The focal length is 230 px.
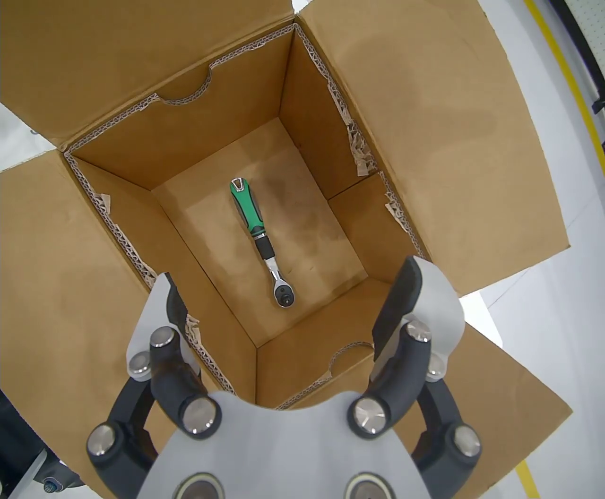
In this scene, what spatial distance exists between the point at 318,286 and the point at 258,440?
0.325 m

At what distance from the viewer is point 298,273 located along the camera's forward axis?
369mm

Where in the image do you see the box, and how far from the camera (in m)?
(331, 156), 0.270 m

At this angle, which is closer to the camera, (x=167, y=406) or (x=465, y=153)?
(x=167, y=406)

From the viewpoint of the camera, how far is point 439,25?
0.520ft

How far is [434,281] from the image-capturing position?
0.087 m

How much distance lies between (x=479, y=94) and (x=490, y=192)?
8.3 centimetres

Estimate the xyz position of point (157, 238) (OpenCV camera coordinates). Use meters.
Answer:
(-0.151, -0.015, 0.258)

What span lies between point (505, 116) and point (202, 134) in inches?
12.10

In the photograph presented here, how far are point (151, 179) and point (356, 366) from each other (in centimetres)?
33.7

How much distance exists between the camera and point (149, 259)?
213 millimetres

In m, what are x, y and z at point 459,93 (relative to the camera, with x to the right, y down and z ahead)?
(0.141, -0.132, 0.172)

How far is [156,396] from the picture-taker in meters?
0.068

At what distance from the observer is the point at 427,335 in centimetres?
7.6

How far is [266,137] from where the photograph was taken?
344 mm

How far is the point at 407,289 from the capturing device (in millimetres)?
90

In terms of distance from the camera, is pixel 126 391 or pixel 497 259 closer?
pixel 126 391

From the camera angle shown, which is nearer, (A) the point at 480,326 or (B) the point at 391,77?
(B) the point at 391,77
